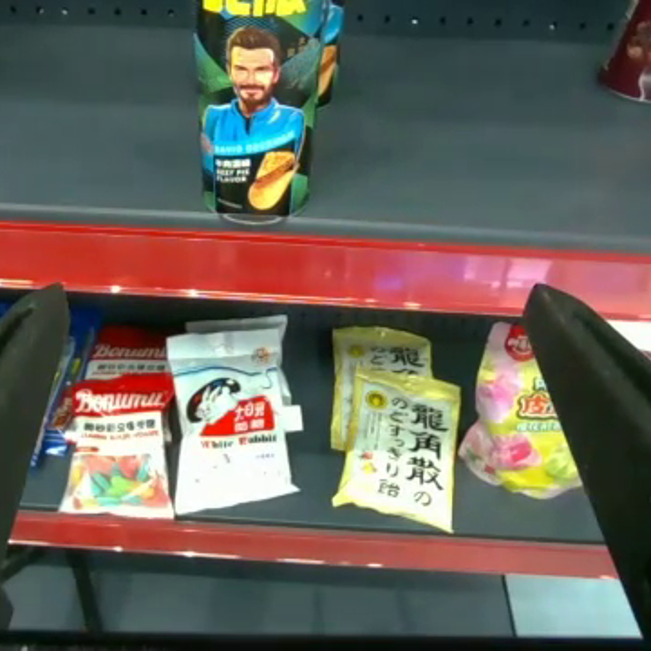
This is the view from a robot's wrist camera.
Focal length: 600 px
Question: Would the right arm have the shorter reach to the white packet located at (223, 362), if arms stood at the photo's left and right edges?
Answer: no

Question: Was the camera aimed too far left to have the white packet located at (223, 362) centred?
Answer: no

